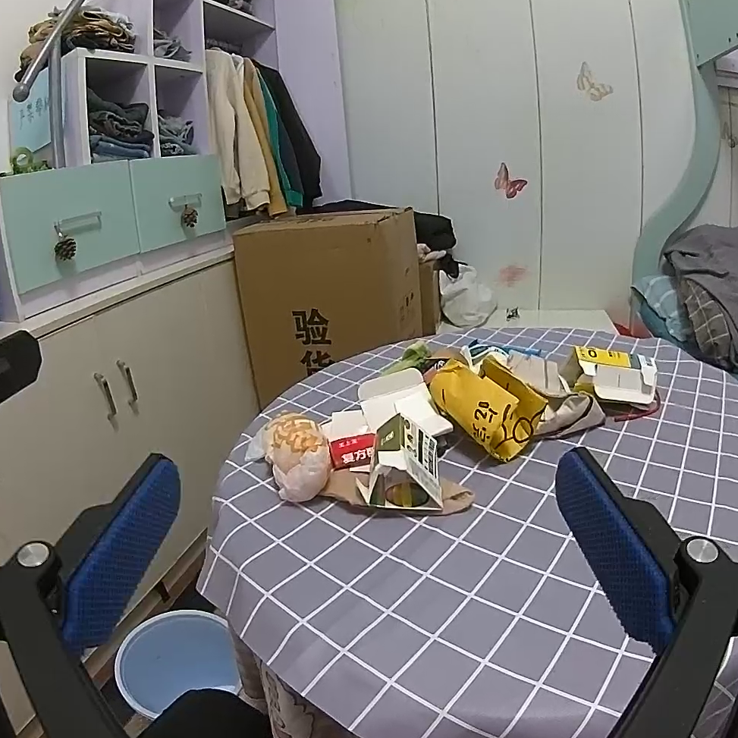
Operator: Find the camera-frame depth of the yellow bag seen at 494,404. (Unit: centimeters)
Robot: From the viewpoint of this photo, the yellow bag seen at 494,404 is 35.9 cm away.
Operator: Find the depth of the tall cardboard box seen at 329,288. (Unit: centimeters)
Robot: From the viewpoint of this photo, the tall cardboard box seen at 329,288 is 120.5 cm away.
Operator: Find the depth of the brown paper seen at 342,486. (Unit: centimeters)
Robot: From the viewpoint of this photo, the brown paper seen at 342,486 is 34.0 cm away.
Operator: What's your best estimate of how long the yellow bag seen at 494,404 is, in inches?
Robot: In real life, the yellow bag seen at 494,404 is about 3.9 in long.
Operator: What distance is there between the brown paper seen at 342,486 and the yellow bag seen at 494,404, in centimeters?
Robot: The segment joining the brown paper seen at 342,486 and the yellow bag seen at 494,404 has a length of 13.5 cm.
